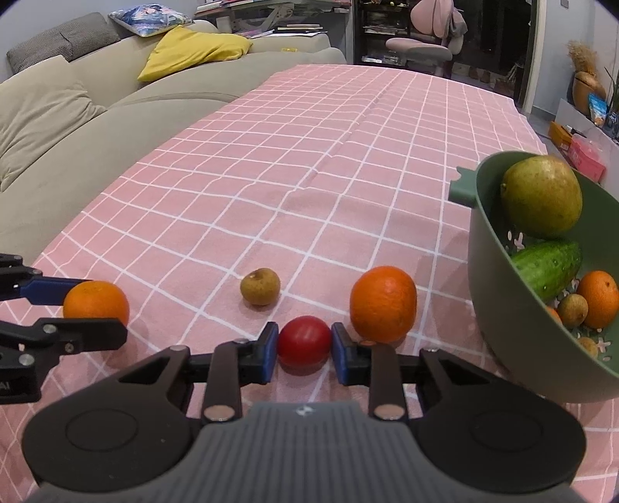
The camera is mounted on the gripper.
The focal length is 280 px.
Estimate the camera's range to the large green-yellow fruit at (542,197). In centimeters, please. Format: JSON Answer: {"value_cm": 14.1}
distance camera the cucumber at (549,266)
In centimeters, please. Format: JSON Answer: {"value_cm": 12.4}
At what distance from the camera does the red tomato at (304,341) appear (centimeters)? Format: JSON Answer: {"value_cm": 12.6}
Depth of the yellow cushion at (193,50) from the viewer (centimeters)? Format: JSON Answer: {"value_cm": 93.1}
